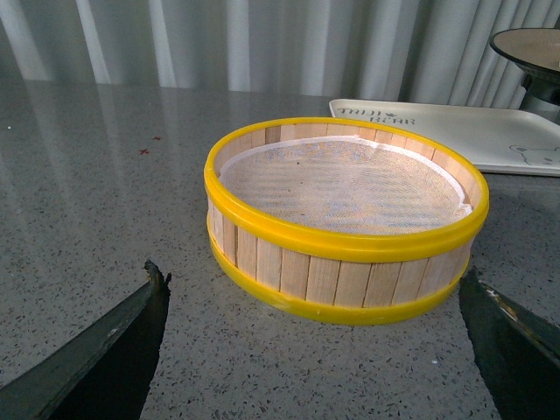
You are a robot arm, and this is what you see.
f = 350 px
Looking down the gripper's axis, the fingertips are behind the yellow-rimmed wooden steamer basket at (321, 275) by 8.2 centimetres.
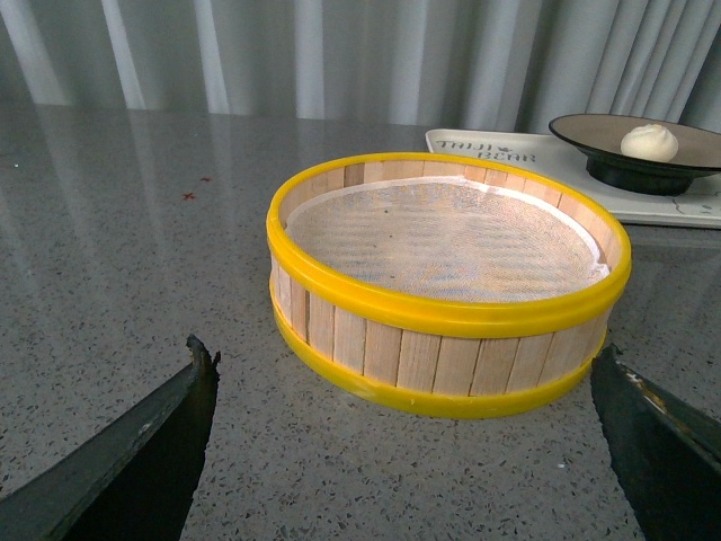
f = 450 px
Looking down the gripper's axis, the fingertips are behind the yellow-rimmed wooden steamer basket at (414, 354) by 8.4 centimetres.
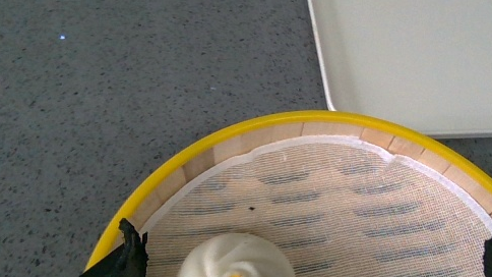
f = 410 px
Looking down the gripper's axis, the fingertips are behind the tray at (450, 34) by 30.7 centimetres.
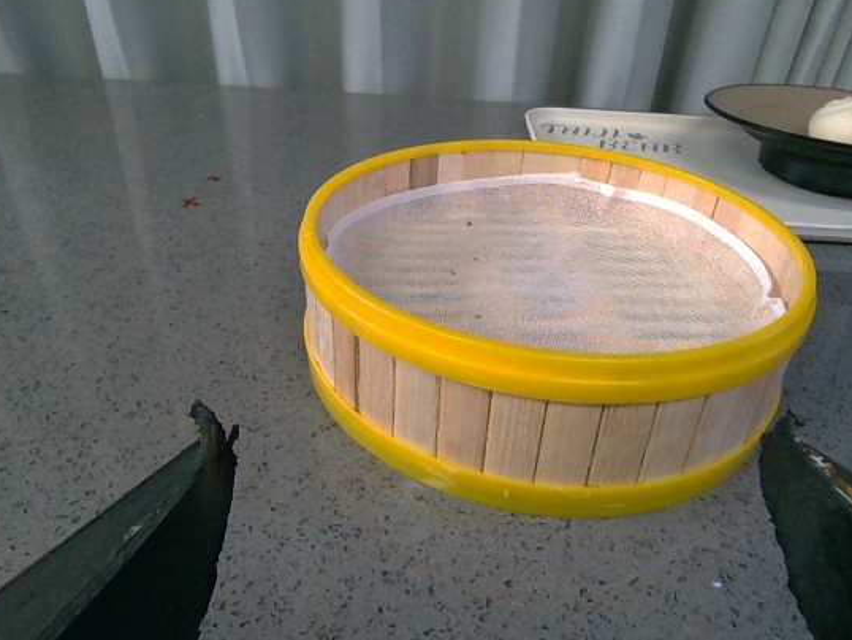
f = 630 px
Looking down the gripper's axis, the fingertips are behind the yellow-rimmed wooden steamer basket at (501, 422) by 8.3 centimetres.
